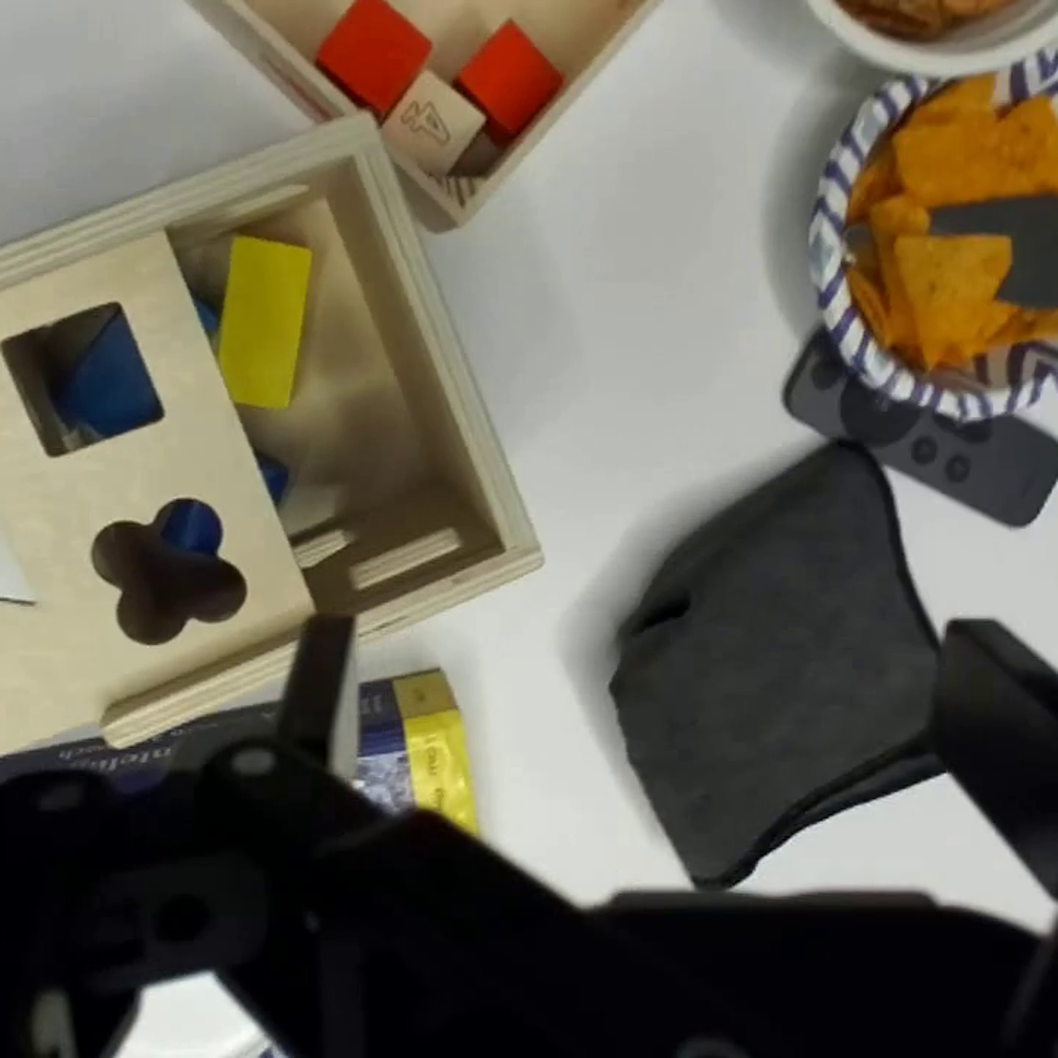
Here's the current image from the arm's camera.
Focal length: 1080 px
Determine the physical width of the yellow block. (Unit: mm)
Answer: ~31 mm.
Please compute the straight-line distance between the lid @ (62, 491) and the yellow block @ (262, 321). (Unit: mm)
Answer: ~115 mm.
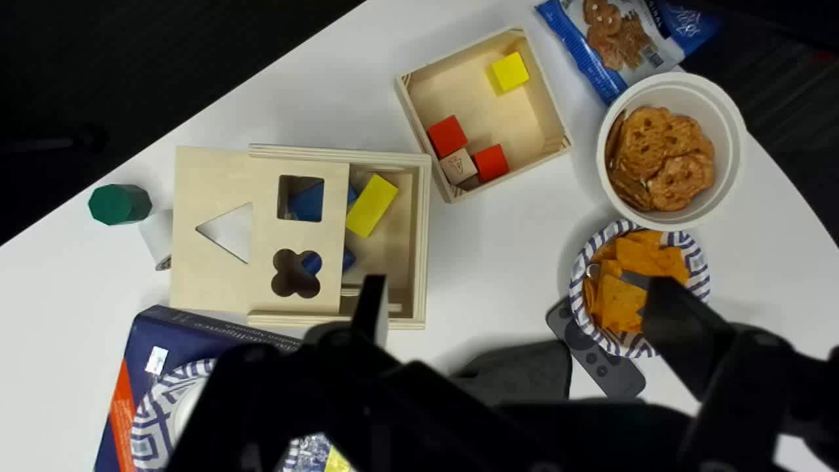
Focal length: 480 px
Determine the physical width of the yellow cube. (Unit: mm)
Answer: ~40 mm.
Please compute the straight-line distance between the shallow tan wooden tray @ (510, 125) and the yellow rectangular block @ (371, 204). (Unit: mm)
Answer: ~175 mm.
